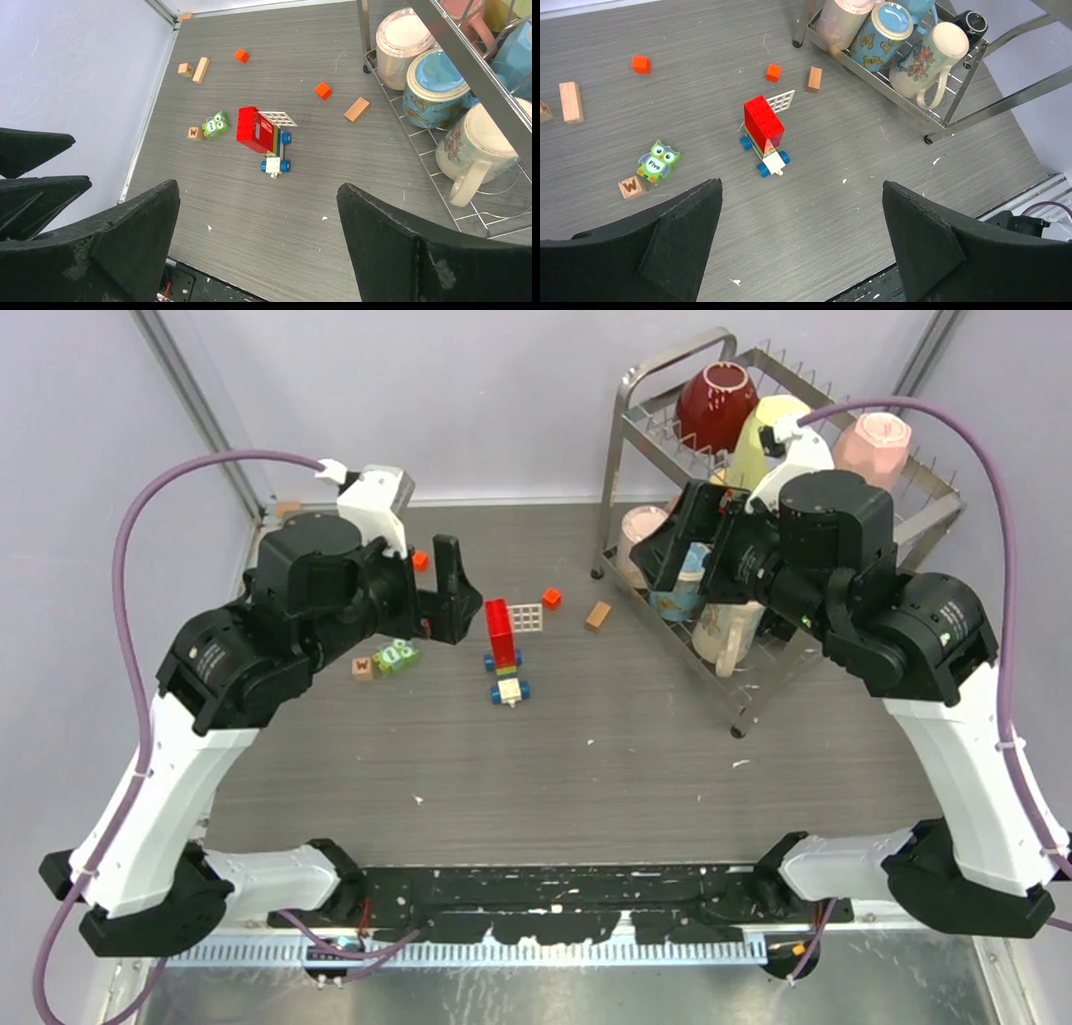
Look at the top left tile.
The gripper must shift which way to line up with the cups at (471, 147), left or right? Right.
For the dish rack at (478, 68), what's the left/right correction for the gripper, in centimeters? 14.5 centimeters right.
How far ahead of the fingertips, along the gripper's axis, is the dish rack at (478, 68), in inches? 2.9 inches.
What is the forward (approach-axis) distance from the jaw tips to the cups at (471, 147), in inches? 5.2 inches.
